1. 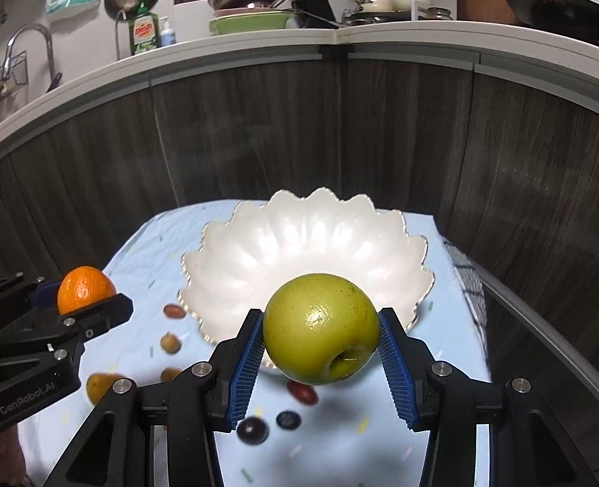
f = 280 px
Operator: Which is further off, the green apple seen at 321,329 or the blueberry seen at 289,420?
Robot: The blueberry
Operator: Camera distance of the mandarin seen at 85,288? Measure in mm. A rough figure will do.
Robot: 130 millimetres
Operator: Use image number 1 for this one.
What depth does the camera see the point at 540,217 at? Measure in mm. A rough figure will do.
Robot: 276 millimetres
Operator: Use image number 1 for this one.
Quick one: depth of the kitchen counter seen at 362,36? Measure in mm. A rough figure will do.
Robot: 449 millimetres
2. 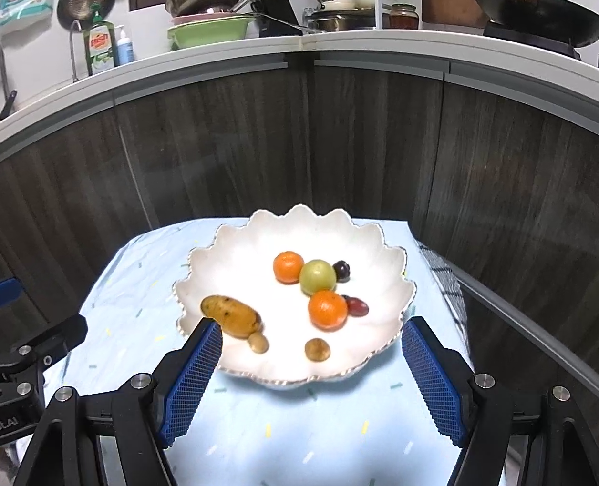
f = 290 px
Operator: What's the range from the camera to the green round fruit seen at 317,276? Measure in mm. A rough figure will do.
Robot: 366 millimetres
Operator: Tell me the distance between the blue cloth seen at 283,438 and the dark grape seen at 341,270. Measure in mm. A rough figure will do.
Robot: 228 millimetres
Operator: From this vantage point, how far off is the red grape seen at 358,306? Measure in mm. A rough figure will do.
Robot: 342 millimetres
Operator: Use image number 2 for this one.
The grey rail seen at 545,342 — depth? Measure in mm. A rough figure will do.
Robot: 336 millimetres
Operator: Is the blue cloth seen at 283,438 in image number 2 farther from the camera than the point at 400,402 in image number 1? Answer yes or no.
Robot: Yes
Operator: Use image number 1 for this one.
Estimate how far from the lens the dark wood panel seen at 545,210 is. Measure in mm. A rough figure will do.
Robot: 266 millimetres
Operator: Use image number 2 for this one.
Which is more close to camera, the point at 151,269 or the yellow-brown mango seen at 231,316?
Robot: The yellow-brown mango seen at 231,316
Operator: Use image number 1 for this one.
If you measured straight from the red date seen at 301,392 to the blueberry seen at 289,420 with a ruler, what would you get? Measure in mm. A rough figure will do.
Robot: 31 millimetres
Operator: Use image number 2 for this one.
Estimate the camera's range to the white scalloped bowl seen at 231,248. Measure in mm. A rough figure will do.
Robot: 421 millimetres
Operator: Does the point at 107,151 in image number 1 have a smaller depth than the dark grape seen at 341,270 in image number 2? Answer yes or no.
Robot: No
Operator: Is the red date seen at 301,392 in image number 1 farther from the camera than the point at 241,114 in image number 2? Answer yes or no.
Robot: No
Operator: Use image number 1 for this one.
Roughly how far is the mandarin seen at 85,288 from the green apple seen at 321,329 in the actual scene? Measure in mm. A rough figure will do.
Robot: 139 millimetres
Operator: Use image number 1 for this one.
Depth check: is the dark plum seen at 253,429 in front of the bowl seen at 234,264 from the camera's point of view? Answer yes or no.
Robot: Yes
